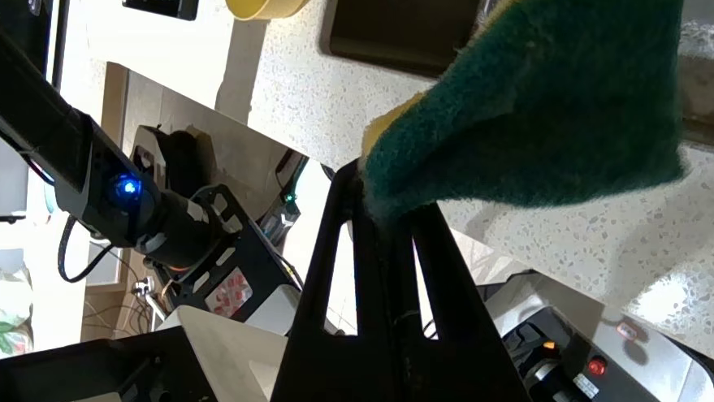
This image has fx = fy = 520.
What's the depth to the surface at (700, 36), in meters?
~0.457 meters.
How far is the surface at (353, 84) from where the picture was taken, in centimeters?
~47.2 centimeters.
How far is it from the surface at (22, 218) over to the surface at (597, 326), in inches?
~69.5 inches.
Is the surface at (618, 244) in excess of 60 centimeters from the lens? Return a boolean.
False
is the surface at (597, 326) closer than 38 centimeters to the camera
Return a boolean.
False
